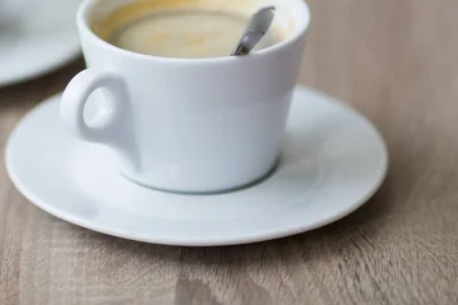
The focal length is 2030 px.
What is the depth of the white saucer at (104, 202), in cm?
77.9
